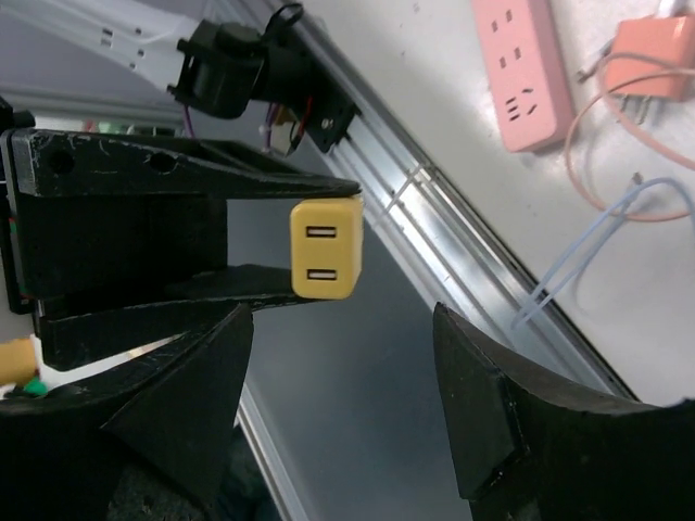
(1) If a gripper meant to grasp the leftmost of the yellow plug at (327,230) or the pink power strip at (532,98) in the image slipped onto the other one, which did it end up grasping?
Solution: the pink power strip
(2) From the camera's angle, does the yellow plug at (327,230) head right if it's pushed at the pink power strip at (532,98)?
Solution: yes
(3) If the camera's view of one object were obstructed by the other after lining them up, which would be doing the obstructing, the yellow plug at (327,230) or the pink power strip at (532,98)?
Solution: the yellow plug
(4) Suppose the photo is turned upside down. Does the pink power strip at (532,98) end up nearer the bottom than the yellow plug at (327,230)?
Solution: yes
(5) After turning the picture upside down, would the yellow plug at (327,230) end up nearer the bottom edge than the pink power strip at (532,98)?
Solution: no
